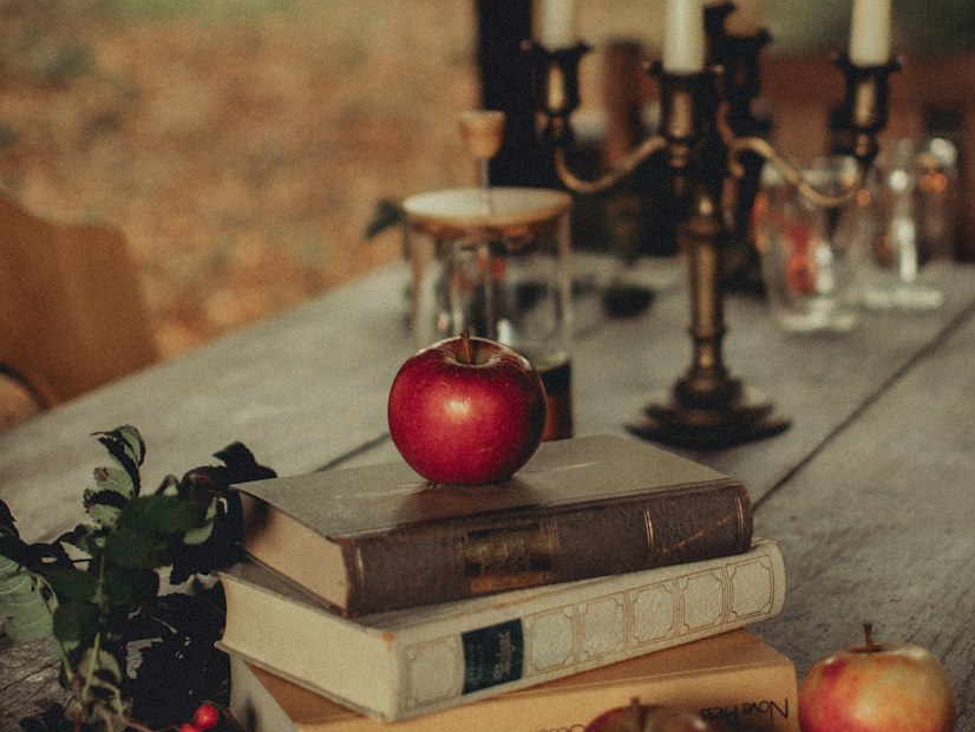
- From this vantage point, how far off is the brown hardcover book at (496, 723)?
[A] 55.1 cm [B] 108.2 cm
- B
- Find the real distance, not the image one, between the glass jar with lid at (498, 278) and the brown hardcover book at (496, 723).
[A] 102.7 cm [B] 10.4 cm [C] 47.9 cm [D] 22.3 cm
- C
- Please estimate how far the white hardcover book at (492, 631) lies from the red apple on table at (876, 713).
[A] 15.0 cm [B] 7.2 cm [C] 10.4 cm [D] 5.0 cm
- A
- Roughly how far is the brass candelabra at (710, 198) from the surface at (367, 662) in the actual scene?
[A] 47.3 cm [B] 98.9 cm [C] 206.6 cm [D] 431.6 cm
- A
